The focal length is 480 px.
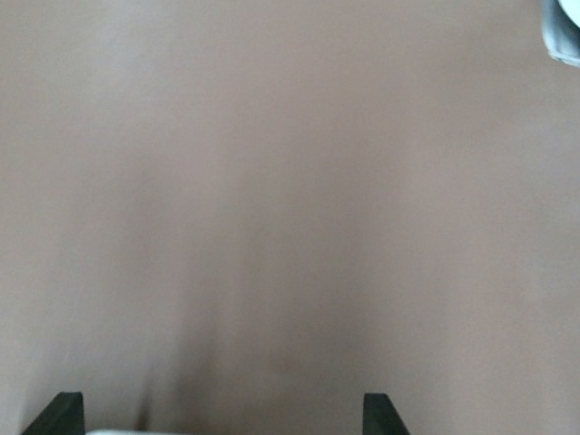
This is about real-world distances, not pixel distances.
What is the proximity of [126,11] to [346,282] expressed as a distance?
0.37 meters

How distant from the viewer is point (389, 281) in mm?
496

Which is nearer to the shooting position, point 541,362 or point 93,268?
point 93,268

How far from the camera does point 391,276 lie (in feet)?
1.63

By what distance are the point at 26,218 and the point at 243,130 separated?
0.23 metres

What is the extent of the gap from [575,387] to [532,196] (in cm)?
21.4

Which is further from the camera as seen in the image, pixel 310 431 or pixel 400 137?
pixel 400 137

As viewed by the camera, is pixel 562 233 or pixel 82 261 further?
pixel 562 233

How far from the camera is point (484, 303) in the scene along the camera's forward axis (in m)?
0.52

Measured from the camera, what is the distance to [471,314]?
0.51 metres

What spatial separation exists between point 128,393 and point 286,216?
0.22 m

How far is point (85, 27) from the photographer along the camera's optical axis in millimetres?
484

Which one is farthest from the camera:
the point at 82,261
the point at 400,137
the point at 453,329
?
the point at 400,137

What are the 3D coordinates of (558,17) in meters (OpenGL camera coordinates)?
(0.369, 0.275, -0.685)

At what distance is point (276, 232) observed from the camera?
0.48 meters

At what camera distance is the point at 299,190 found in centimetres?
49.8

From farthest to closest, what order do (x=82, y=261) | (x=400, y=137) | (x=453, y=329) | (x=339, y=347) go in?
(x=400, y=137)
(x=453, y=329)
(x=339, y=347)
(x=82, y=261)

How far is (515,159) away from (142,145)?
433mm

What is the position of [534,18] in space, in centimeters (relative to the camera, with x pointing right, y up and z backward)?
(32.9, 26.9, -67.1)

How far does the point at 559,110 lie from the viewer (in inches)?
24.89

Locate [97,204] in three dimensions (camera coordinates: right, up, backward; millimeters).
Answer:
(-182, 13, -435)

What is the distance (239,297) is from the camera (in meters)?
0.45

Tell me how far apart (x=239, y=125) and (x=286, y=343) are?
0.748ft
